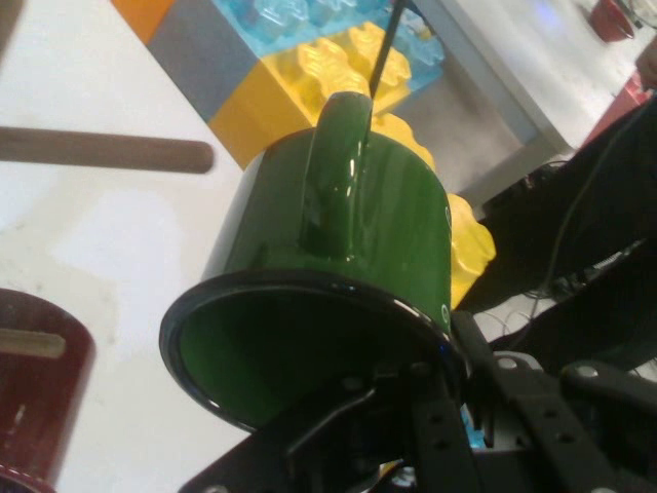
<question>Need depth of the spot at pixel <58, 391> from the camera. [m]</question>
<answer>0.295 m</answer>
<question>Depth to the spot at pixel <526, 113>, please. [m]</question>
<answer>1.210 m</answer>
<question>How far off is the spot at pixel <526, 113> from the spot at pixel <227, 38>, in m?</question>
<answer>0.631 m</answer>
<question>How far is the spot at pixel <142, 197> located from the spot at pixel <579, 144>, in m?</question>
<answer>0.961 m</answer>
<question>Please tell me the depth of the spot at pixel <536, 34> as seen from the camera. [m]</question>
<answer>1.409 m</answer>
<question>What depth does the camera see the spot at pixel <142, 197> at, in m?</question>
<answer>0.518 m</answer>
<question>From this vantage point, how far off is the spot at pixel <227, 38>, in m?</question>
<answer>0.852 m</answer>
